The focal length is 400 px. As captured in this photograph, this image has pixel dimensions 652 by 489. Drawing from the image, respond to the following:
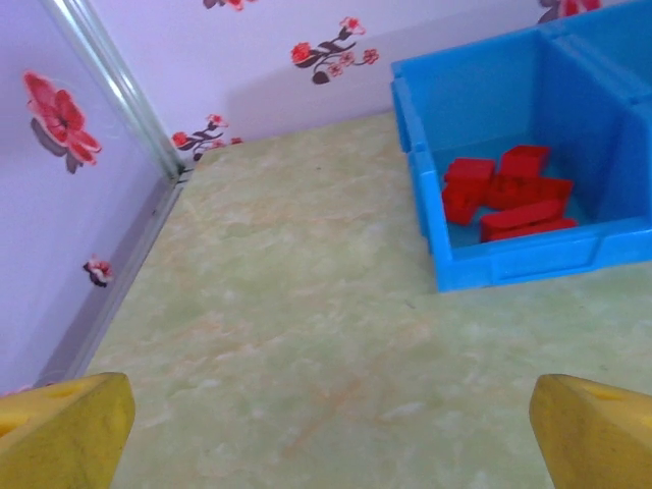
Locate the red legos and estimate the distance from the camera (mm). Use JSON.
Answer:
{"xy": [504, 194], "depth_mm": 360}

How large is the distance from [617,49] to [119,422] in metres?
0.503

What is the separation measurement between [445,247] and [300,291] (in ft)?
0.492

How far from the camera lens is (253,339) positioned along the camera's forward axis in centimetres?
35.1

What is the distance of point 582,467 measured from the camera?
0.076 m

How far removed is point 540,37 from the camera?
1.234 ft

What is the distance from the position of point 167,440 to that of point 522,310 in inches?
11.36

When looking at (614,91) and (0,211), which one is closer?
(614,91)

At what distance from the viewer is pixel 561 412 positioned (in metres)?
0.083

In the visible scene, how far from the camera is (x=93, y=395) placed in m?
0.080

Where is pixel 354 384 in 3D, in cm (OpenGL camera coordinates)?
(2.1, -10.4, -29.7)

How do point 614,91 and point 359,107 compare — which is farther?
point 359,107

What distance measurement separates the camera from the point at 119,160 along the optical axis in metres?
0.571

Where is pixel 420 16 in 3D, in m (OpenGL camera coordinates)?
(0.118, 0.285, -0.497)

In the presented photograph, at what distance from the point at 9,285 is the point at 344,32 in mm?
480

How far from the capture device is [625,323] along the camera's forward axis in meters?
0.275

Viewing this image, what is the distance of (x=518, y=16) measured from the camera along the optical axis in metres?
0.490

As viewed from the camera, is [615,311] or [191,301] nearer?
[615,311]
